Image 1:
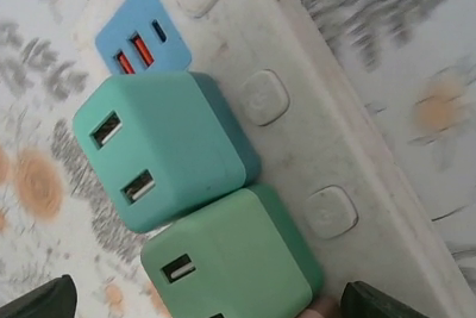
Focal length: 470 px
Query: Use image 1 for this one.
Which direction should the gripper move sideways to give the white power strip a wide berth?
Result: Left
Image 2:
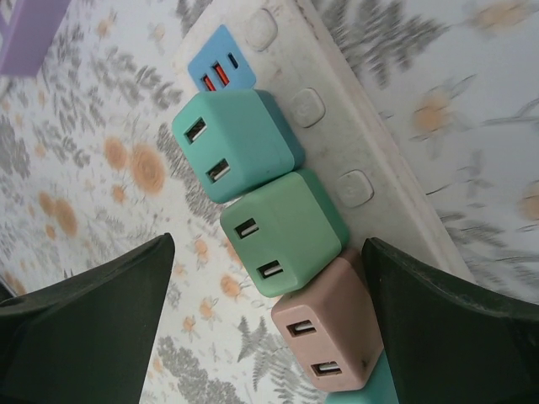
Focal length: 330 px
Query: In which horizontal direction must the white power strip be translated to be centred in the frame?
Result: Left
